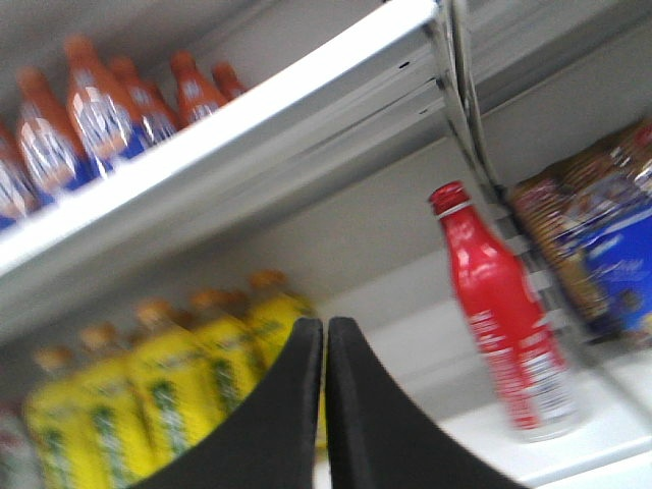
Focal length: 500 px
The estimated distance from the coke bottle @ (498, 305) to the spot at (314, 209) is 39 centimetres.
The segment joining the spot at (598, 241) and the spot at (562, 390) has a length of 12 centimetres.
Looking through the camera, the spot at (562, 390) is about 35 centimetres away.
